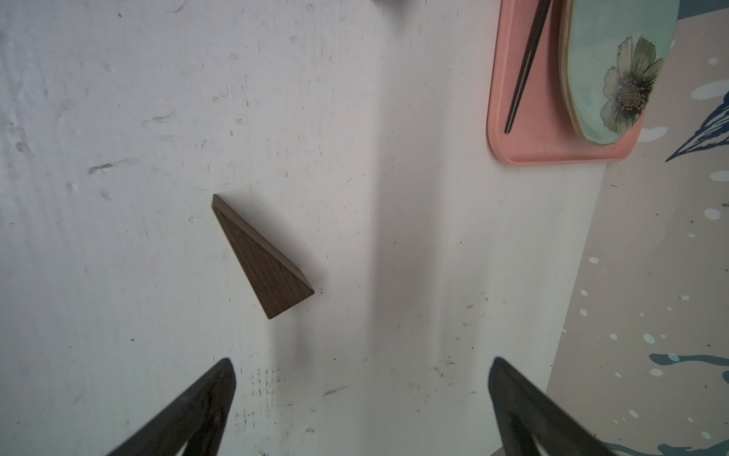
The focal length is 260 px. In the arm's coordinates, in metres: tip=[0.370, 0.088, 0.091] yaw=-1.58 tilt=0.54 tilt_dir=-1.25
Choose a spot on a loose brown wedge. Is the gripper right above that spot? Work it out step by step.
Loose brown wedge: pixel (262, 260)
Going straight down, the gripper lands at: (301, 275)
Offset right in the image ≈ -0.025 m
Offset up in the image ≈ 0.027 m
Image right, in the arm's axes = (cos(yaw), sin(yaw)) = (cos(-1.58), sin(-1.58)) = (-0.009, -1.000)
Image up, in the arm's axes = (-sin(yaw), cos(yaw)) = (1.000, -0.009)
Move = offset right · image right + offset up · image up = -0.025 · (-0.009, -1.000) + 0.027 · (1.000, -0.009) = (0.027, 0.025) m
Target = tip + move = (0.370, 0.088) + (0.027, 0.025) = (0.397, 0.113) m
Distance to move = √(0.027² + 0.025²) = 0.037 m
Lined up (within 0.02 m)? 0.037 ≥ 0.02, so no
